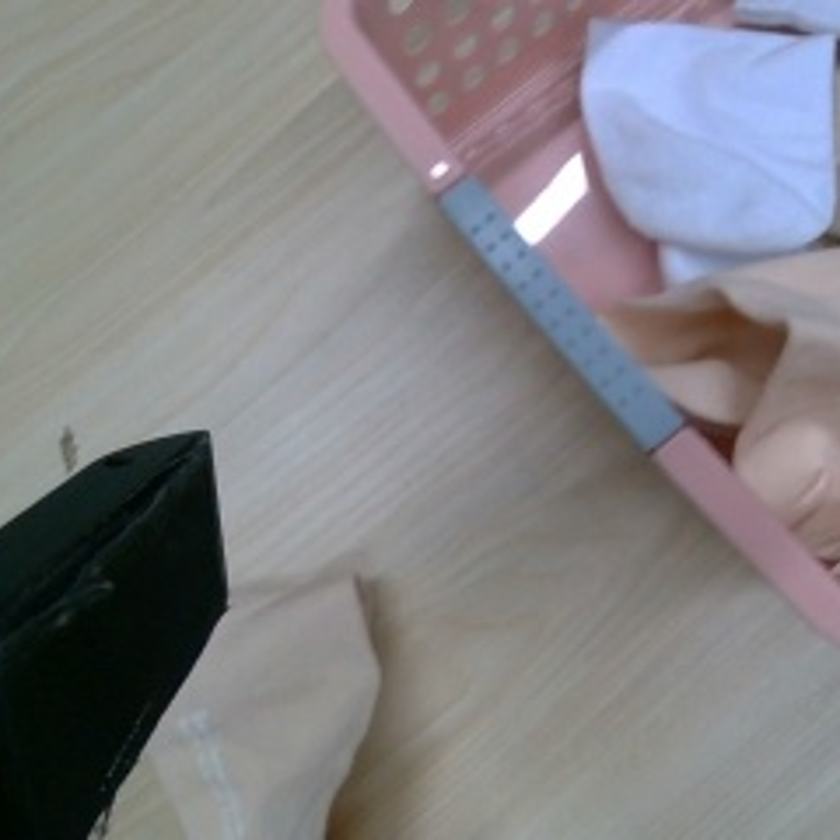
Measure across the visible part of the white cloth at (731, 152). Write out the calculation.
Real span ≈ 7.4 cm
Edges: (596, 152), (831, 152)
Span in the image = 831 - 596 = 235 px
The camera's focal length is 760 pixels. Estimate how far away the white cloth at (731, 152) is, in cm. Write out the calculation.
Depth = focal length × real span / span in the image = 760 × 7.4 / 235 = 23.9 cm
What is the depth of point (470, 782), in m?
0.238
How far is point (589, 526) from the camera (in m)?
0.248
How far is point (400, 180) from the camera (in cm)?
27.4
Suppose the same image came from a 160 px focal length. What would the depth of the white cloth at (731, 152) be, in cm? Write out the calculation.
Depth = focal length × real span / span in the image = 160 × 7.4 / 235 = 5.0 cm
